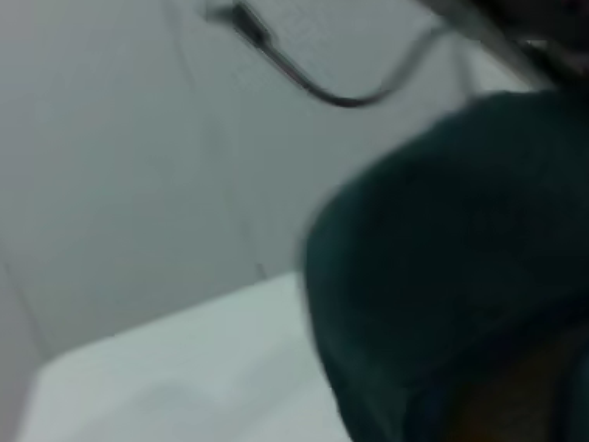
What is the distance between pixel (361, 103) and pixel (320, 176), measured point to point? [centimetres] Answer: 12
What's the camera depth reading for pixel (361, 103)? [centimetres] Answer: 132
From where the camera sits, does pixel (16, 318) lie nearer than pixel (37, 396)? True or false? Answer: False
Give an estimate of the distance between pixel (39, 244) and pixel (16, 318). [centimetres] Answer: 13
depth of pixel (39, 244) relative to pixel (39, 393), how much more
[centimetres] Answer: 76
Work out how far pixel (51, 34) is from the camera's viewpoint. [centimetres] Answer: 129
